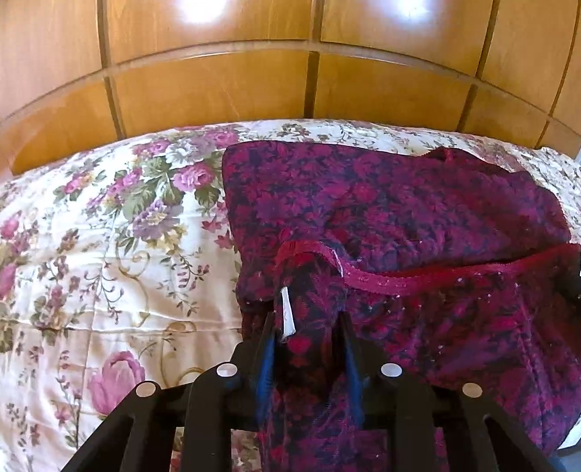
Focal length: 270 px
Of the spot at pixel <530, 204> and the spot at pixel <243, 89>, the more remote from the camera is the spot at pixel <243, 89>.
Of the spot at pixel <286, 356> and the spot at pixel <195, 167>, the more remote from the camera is the spot at pixel <195, 167>.
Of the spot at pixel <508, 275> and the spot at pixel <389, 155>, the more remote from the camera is the spot at pixel <389, 155>.
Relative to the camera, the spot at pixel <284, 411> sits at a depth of 4 inches.
